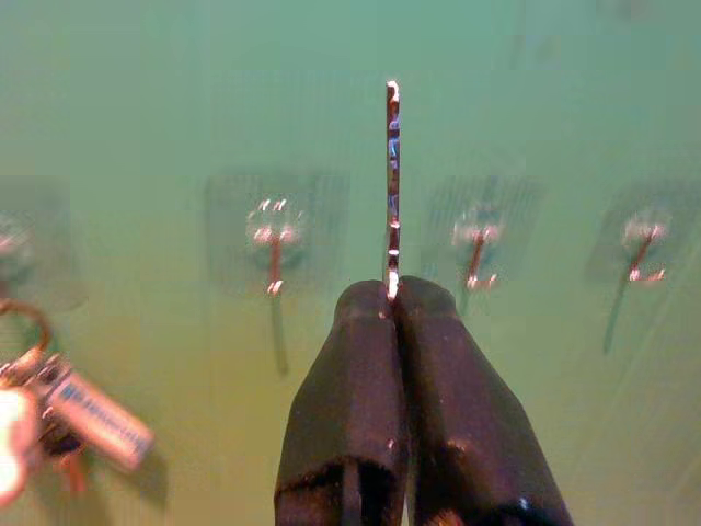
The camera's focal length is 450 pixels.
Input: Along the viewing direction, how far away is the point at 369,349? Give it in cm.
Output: 7 cm
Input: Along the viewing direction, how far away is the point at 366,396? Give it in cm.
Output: 6 cm
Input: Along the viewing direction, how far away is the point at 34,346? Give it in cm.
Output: 17 cm
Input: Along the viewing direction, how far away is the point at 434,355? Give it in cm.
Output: 7 cm
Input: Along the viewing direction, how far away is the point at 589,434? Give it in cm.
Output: 30 cm
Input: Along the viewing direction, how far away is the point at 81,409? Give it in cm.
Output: 17 cm
